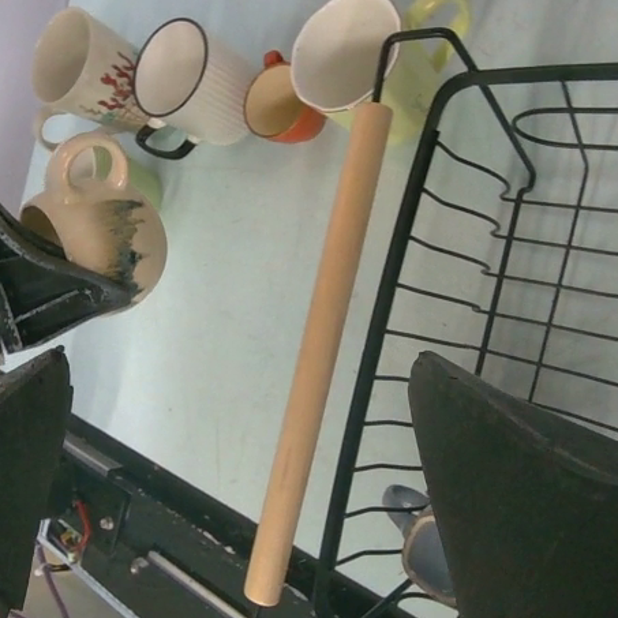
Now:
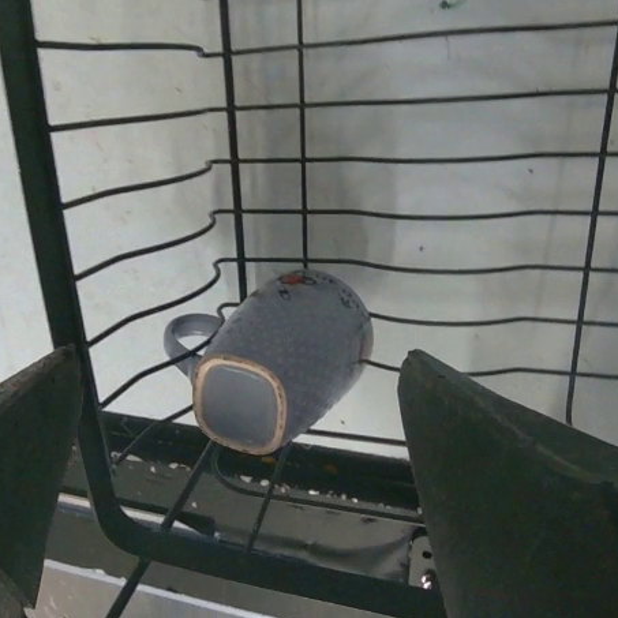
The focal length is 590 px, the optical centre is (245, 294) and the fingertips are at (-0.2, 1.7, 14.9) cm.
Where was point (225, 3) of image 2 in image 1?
[501, 281]
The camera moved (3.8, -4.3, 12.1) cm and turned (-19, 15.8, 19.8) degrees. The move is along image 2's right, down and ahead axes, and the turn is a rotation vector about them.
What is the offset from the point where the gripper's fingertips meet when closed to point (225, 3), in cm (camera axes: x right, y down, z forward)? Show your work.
Same point in image 1: (501, 281)
Lens distortion: small
Corrected for the turn = (501, 281) rotated by (19, -15.8, -19.8) degrees = (286, 26)
Shift in x = 286 - 225 = 61 px
Pixels from centre = 286 - 245 = 41 px
Depth = (focal length * move right - pixels from centre * move ahead) / shift = (590 * 3.8 - 41 * 12.1) / 61 = (2242 - 496.1) / 61 = 1745.9 / 61 = 28.6 cm
Right of the camera: about -0.9 cm
Down from the camera: about -14.2 cm
Offset = (right, down, depth) - fingertips = (-0.9, -14.2, 28.6) - (-0.2, 1.7, 14.9) = (-0.7, -15.9, 13.7) cm
Would closing now pinch that exact spot? no
